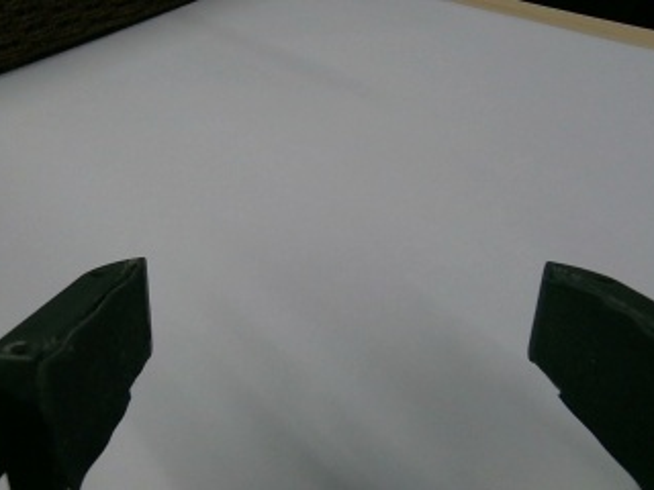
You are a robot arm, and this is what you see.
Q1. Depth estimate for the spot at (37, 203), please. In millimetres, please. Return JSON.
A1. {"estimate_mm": 240}

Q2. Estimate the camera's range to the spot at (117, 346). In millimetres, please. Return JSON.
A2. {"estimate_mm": 74}

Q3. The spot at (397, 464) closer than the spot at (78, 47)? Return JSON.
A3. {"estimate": true}

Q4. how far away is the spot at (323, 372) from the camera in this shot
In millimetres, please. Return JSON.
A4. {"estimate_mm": 174}

